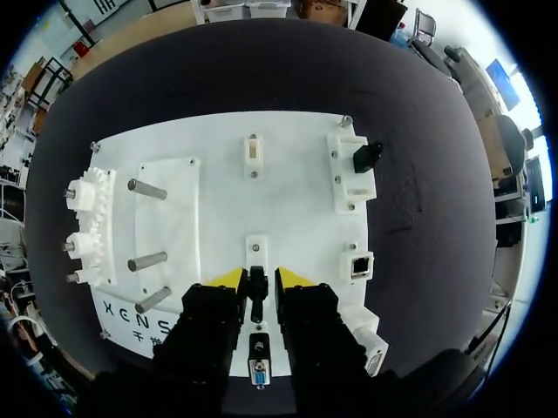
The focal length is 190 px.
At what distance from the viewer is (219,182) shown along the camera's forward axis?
14.1cm

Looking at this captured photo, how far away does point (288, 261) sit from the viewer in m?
0.136

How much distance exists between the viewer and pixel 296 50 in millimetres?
171

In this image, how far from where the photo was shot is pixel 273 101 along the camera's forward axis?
15.9cm

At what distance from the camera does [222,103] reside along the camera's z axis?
0.517 feet

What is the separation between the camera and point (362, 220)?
13.9 centimetres

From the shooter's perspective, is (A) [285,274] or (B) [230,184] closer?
(A) [285,274]

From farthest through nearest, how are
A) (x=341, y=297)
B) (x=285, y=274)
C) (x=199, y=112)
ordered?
(x=199, y=112) → (x=341, y=297) → (x=285, y=274)

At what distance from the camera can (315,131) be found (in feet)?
0.485

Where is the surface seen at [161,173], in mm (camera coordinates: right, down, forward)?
(-90, -25, 135)

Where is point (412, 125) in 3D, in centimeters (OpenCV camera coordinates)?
(18.2, -9.9, 16.4)

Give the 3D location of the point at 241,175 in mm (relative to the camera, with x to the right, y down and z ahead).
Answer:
(-21, -22, 142)

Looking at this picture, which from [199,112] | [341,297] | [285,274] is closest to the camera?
[285,274]

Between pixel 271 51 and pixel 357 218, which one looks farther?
pixel 271 51

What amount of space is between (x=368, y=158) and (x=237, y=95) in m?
0.136

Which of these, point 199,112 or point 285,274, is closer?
point 285,274

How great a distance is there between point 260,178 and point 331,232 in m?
0.070

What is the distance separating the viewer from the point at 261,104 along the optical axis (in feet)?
0.520

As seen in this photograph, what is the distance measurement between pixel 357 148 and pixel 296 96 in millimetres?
84

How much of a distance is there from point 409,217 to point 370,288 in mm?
83

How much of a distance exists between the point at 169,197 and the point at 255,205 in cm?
7.0

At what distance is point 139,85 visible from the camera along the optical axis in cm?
16.0

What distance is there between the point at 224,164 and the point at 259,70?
120 millimetres
